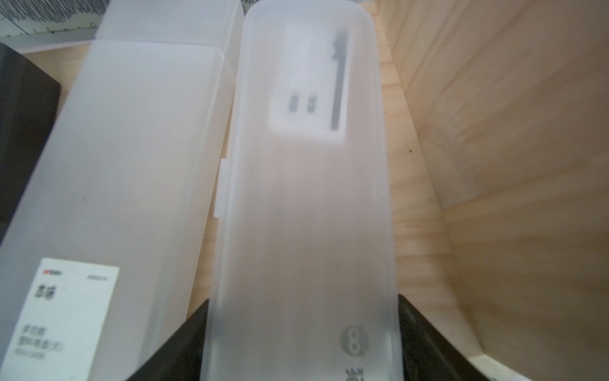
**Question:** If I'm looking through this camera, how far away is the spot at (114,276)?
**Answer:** 3.2 in

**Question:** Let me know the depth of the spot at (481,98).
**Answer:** 3.0 in

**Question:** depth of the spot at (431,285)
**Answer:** 3.9 in

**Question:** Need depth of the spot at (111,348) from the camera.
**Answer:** 2.9 in

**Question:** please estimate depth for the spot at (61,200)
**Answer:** 3.5 in

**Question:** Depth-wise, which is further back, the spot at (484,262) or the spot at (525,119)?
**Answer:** The spot at (484,262)

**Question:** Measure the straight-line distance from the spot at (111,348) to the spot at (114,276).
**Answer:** 0.9 in

